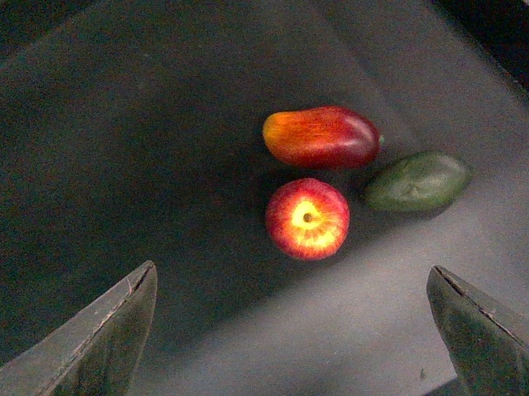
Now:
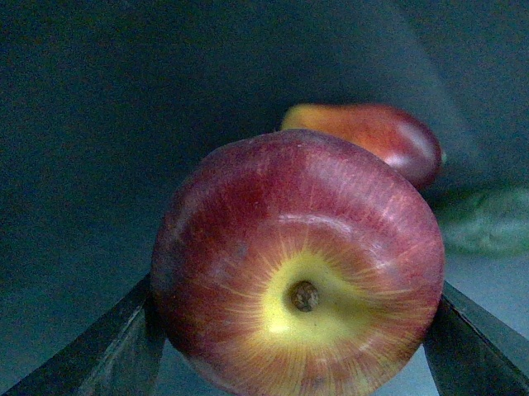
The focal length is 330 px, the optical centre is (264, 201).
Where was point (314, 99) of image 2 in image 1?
[286, 109]
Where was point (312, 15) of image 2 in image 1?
[282, 51]
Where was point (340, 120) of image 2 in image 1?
[303, 119]
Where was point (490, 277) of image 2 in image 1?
[429, 228]
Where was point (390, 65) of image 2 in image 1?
[342, 81]
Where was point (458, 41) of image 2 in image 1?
[390, 61]
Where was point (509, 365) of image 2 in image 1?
on the gripper
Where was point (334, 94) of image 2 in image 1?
[301, 104]
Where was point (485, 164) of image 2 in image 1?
[417, 145]
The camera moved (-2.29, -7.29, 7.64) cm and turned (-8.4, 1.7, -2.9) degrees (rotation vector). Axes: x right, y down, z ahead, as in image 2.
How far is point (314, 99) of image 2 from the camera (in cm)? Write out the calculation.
In image 1: (286, 109)
Lens distortion: small
With the camera's turn undone = (286, 109) rotated by (8.4, -1.7, 2.9) degrees = (283, 56)
Shift in y = 56 − 99 = -43 px
Pixels from centre = 56 − 201 = -145 px
Depth = (focal length × move down − pixels from centre × move ahead) / shift = (330 × (-7.29) − (-145) × 7.64) / (-43) = (-2405.7 − (-1107.8)) / (-43) = -1297.9 / (-43) = 30.2 cm
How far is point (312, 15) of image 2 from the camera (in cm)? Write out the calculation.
In image 1: (282, 51)
Lens distortion: small
With the camera's turn undone = (282, 51) rotated by (8.4, -1.7, 2.9) degrees = (283, -11)
Shift in x = 283 − 312 = -29 px
Pixels from centre = 283 − 264 = 19 px
Depth = (focal length × move right − pixels from centre × move ahead) / shift = (330 × (-2.29) − 19 × 7.64) / (-29) = (-755.7 − 145.16) / (-29) = -900.86 / (-29) = 31.1 cm
